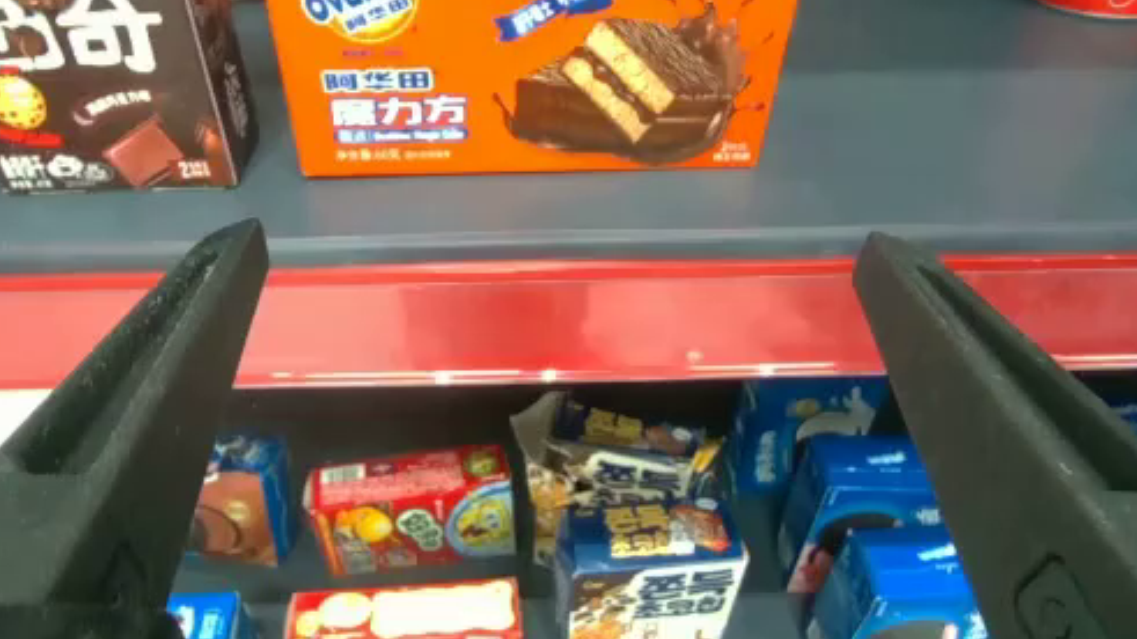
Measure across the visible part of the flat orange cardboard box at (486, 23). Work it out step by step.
Physical span ≈ 17.3 cm
Opposite edges: (272, 23), (790, 23)
Span in the image = 790 - 272 = 518 px
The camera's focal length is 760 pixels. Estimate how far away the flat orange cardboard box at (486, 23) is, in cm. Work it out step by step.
Distance = focal length * physical span / span in the image = 760 * 17.3 / 518 = 25.4 cm
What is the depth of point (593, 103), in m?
0.270
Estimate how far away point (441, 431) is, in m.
0.555
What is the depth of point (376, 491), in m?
0.497
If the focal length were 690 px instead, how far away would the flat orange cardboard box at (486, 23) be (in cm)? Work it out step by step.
Distance = focal length * physical span / span in the image = 690 * 17.3 / 518 = 23.0 cm
